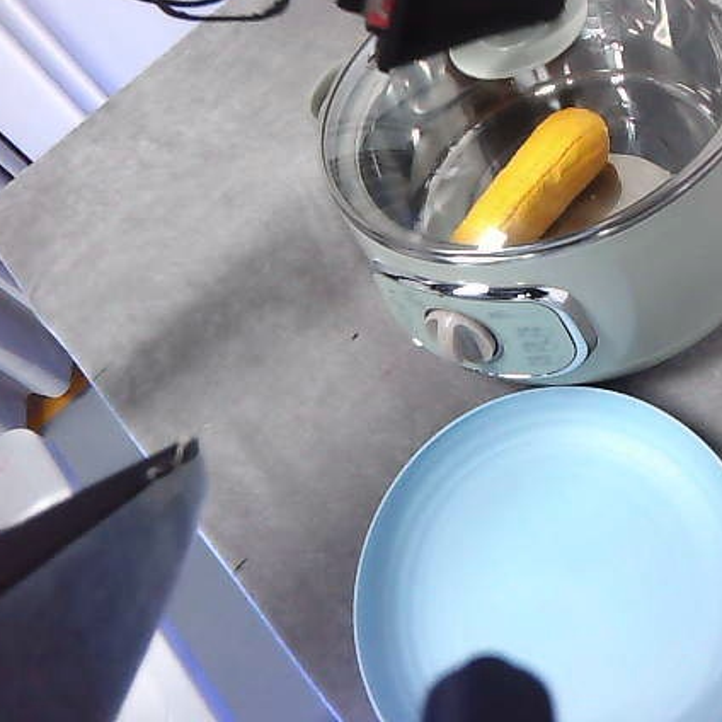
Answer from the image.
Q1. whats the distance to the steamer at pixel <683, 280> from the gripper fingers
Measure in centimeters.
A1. 25.5

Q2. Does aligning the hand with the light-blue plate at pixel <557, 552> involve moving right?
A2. yes

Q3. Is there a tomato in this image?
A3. no

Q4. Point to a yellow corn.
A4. <537, 177>

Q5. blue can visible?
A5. no

